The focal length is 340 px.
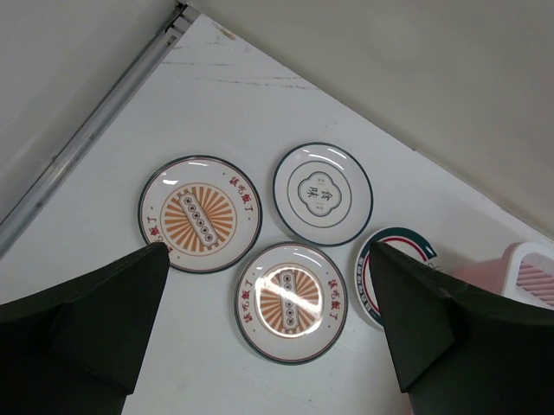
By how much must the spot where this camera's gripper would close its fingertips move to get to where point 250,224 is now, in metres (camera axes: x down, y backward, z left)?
(0.002, -0.373, 0.039)

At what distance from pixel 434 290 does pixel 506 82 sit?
20.01 inches

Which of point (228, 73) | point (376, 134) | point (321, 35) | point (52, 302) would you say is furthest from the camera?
point (376, 134)

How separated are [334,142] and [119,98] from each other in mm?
362

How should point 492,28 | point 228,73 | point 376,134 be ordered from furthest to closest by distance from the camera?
point 376,134 → point 228,73 → point 492,28

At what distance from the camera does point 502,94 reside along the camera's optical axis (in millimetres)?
485

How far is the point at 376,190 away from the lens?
61.0 centimetres

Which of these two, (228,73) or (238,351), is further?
(228,73)

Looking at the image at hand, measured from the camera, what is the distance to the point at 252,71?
594 mm

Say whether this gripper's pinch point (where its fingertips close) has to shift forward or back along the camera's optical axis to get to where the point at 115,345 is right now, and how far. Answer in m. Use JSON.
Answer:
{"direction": "back", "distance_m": 0.046}

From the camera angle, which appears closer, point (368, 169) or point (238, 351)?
point (238, 351)

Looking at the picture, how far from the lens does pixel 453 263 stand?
622 millimetres

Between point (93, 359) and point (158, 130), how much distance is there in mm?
482

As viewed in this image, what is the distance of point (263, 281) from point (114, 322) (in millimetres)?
413

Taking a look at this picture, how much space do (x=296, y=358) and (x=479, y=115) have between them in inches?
18.58

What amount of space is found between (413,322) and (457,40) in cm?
47.5

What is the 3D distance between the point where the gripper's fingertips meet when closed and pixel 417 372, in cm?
7.5

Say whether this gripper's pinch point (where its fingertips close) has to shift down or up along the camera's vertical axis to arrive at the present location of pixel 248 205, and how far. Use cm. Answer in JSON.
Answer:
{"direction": "up", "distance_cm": 2.7}

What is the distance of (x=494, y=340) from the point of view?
0.06 m

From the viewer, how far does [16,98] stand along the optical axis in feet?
1.26

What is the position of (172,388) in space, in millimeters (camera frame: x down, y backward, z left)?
(235, -447, 142)

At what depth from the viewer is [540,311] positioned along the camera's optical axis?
0.07 m

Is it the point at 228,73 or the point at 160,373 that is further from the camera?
the point at 228,73

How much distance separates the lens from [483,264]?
54.6 cm

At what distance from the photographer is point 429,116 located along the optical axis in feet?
1.90

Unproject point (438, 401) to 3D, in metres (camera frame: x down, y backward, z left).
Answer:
(0.050, -0.088, -0.042)

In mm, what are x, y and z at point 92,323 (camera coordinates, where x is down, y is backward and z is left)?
(30, -92, 51)
